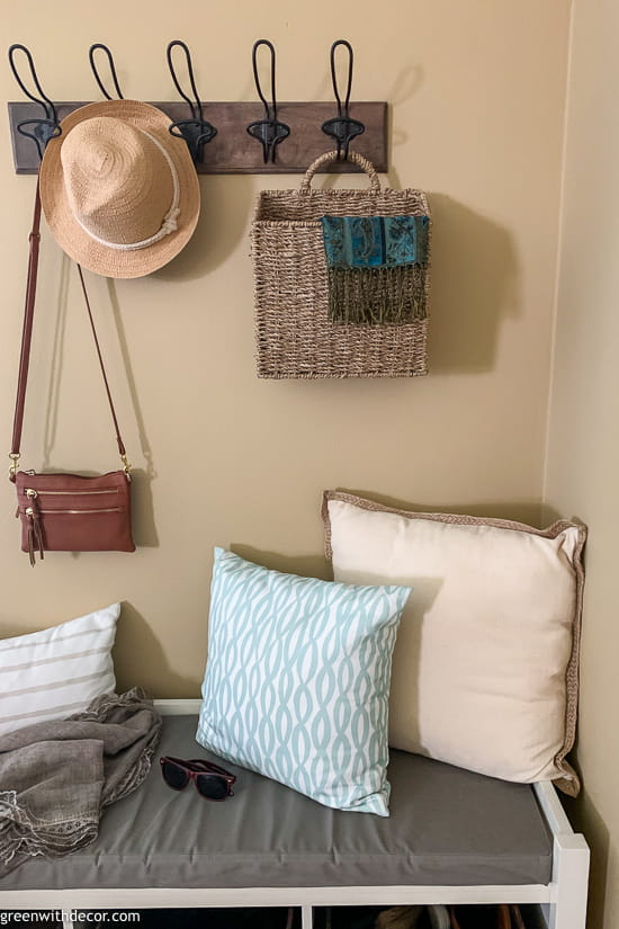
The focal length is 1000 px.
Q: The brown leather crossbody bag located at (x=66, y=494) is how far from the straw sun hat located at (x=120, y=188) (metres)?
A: Estimated: 0.57m.
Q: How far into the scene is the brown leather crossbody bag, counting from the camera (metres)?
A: About 1.88m.
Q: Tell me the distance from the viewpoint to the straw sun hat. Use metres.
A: The straw sun hat sits about 1.69m away.
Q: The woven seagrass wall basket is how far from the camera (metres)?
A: The camera is 1.72m from the woven seagrass wall basket.
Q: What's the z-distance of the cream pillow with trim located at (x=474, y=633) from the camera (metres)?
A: The depth is 1.76m.
